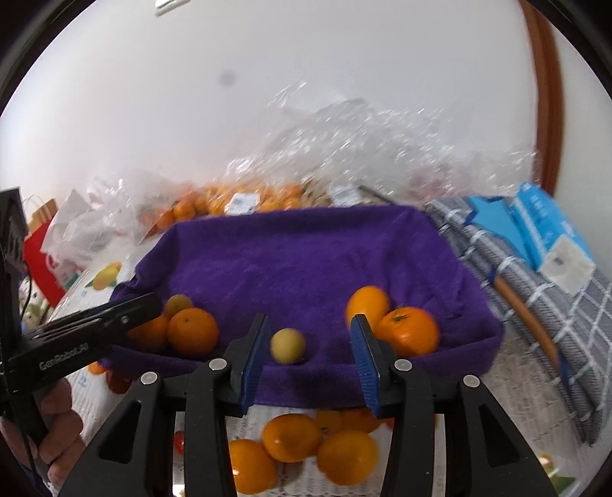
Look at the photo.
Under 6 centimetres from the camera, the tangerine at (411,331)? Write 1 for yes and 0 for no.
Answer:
0
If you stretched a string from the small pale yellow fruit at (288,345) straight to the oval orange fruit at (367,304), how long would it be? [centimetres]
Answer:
They're about 6.3 centimetres apart.
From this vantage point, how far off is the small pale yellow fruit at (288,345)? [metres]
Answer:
Depth: 0.151 metres.
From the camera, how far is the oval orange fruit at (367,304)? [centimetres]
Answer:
Maybe 16.5 centimetres.
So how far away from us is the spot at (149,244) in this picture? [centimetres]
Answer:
Maybe 32.6 centimetres.
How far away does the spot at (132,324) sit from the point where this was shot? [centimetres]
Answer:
The camera is 12.2 centimetres from the spot at (132,324).
